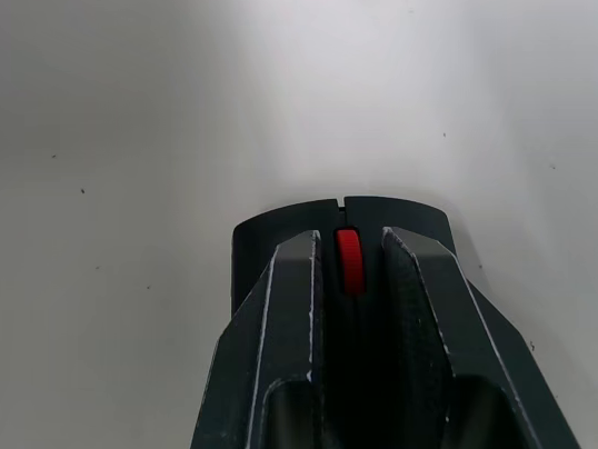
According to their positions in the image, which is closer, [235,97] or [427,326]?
[427,326]

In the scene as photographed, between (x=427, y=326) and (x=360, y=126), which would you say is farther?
(x=360, y=126)

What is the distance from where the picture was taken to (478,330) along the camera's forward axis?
0.205ft

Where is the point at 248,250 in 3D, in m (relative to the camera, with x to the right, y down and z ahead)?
(-0.012, 0.006, 0.106)

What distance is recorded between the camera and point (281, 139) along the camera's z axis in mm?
129

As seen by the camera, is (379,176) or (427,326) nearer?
(427,326)

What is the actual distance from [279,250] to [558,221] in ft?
0.278

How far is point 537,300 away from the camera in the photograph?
0.380ft

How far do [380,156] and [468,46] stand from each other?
4.8cm

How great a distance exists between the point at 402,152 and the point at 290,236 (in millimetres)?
47

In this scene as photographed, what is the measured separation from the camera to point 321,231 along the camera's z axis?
0.336 ft

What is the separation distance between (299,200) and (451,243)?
4.2 cm

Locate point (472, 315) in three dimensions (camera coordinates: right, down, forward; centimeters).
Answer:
(2.6, 1.3, 6.4)

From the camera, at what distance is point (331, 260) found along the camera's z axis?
0.097m

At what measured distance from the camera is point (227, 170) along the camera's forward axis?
126 mm

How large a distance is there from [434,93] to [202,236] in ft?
0.266

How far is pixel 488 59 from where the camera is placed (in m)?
0.135

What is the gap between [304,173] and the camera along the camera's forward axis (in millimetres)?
126

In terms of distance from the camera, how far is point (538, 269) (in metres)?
0.118

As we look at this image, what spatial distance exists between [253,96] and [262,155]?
0.064 ft

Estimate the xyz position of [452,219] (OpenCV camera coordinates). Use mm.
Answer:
(43, -2, 122)
